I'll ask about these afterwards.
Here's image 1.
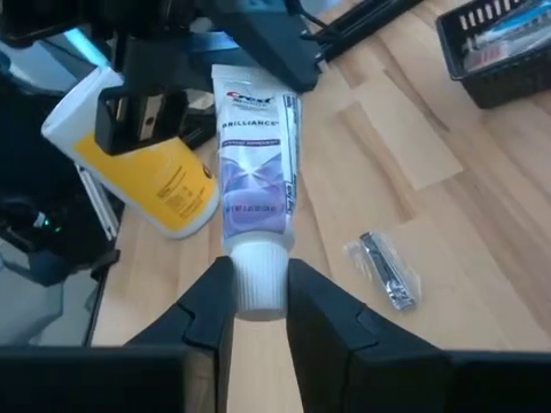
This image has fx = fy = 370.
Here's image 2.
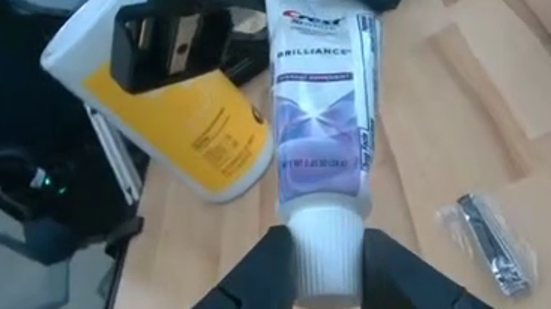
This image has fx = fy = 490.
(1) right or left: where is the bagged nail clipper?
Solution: Right
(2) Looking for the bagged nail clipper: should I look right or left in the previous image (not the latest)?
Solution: Right
